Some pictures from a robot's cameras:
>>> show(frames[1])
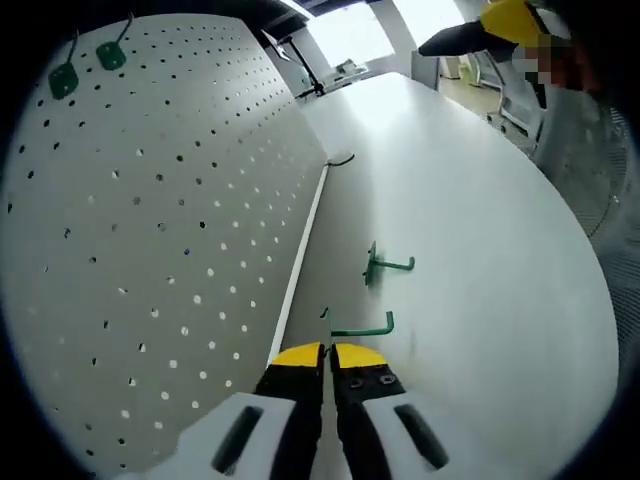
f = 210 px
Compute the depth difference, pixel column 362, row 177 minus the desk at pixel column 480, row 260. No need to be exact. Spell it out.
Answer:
Seventeen centimetres.
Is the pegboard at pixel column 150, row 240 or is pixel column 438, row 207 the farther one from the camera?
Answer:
Pixel column 438, row 207.
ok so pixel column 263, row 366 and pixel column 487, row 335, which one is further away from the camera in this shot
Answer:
Pixel column 263, row 366.
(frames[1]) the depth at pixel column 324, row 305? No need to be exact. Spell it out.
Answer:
Twenty centimetres.
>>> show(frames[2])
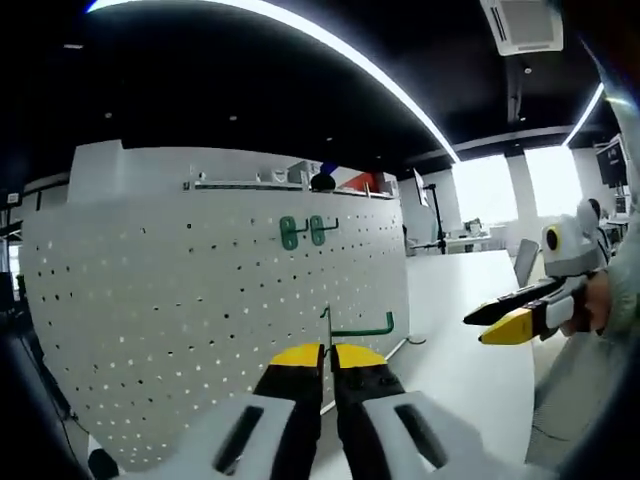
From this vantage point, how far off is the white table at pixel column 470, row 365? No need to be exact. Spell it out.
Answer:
Thirty-one centimetres.
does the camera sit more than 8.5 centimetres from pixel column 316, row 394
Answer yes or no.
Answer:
No.
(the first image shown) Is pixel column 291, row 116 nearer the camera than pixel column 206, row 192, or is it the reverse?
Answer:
Pixel column 206, row 192.
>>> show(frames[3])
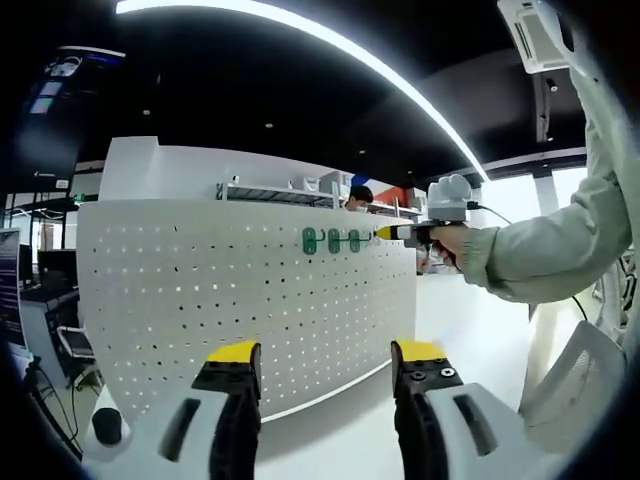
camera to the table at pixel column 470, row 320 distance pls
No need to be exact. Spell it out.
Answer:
Sixty-three centimetres.
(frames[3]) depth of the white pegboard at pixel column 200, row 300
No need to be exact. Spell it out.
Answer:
Twenty-four centimetres.
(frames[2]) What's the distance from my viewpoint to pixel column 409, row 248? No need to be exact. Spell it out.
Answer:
Two hundred twenty-seven centimetres.
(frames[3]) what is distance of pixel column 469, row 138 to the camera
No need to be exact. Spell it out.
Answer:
Two hundred seventy-seven centimetres.
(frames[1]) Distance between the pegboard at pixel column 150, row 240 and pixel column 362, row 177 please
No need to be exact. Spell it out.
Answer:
Thirty centimetres.
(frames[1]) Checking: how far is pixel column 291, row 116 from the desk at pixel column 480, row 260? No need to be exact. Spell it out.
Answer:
Thirty-four centimetres.
